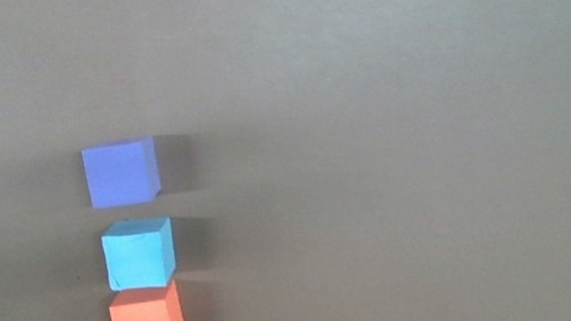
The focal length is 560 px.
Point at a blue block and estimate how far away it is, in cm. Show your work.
Location: (122, 169)
Opposite edges: (117, 143), (126, 204)
Apparent size = √((126 − 117)² + (204 − 143)²) = 62 px
Physical size ≈ 6.2 cm
Depth = focal length × physical size / apparent size = 560 × 6.2 / 62 = 56.0 cm
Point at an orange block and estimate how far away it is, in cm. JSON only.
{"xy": [148, 320], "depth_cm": 59.7}
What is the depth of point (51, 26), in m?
0.58
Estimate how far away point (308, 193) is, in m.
0.61
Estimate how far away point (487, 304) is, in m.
0.63
